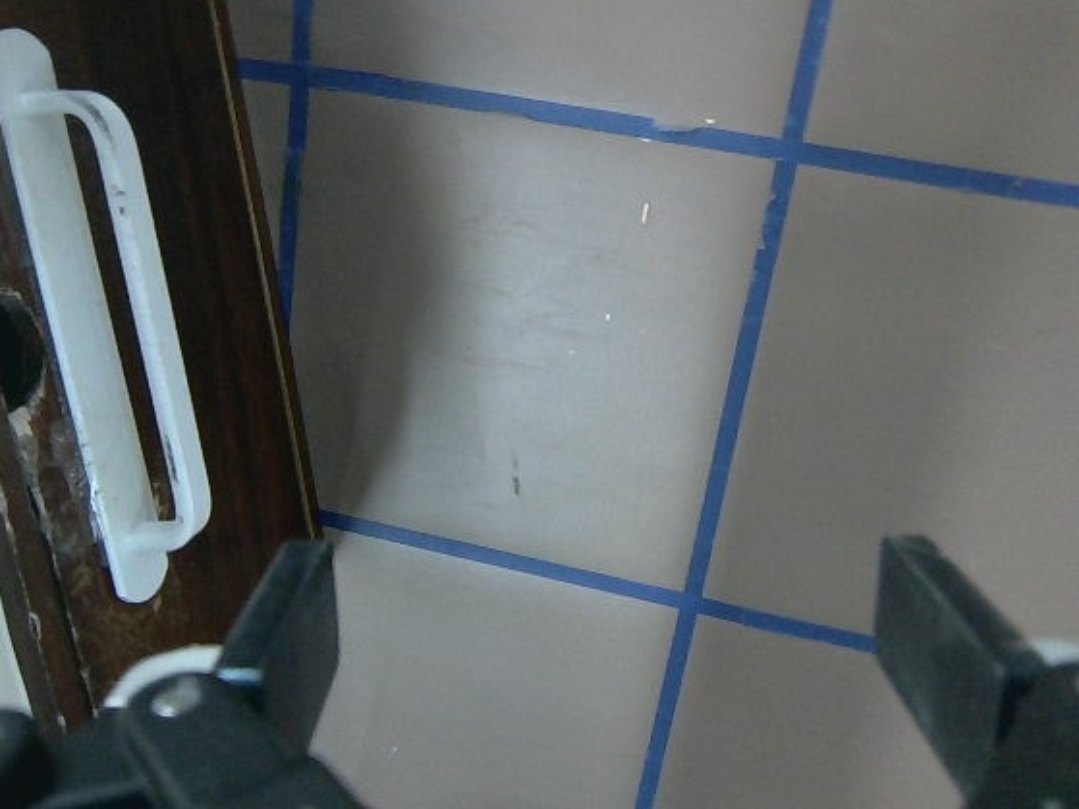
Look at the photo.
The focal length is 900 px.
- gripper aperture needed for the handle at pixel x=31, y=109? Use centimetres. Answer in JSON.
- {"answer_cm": 3.9}
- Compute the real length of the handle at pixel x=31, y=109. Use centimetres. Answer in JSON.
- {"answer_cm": 17.9}
